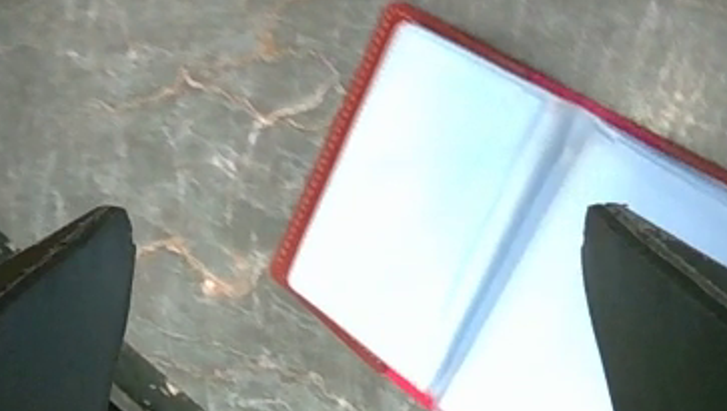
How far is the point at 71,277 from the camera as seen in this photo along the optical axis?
0.118 m

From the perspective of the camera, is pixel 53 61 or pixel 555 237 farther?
pixel 53 61

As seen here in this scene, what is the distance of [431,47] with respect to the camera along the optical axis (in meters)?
0.261

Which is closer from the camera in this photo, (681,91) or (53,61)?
(681,91)

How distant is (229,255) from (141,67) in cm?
9.2

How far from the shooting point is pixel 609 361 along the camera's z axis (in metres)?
0.137

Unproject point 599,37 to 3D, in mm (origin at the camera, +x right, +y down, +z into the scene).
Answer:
(65, -46, 234)

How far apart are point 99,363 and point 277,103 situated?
18.6 cm

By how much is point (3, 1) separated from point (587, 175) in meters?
0.320

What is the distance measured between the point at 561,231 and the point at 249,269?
125 mm

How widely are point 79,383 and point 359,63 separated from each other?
0.181 m

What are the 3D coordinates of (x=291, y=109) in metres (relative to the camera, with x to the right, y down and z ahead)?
(-0.025, -0.034, 0.303)

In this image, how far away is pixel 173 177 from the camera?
0.342 m

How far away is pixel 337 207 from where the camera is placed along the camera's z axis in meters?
0.283

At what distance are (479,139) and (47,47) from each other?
239 millimetres

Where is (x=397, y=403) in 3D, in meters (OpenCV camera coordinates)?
(0.011, 0.061, 0.277)

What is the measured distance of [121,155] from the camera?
1.189ft

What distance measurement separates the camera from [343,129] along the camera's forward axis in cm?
28.7

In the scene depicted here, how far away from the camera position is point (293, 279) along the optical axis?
293 mm

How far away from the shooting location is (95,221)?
133 mm
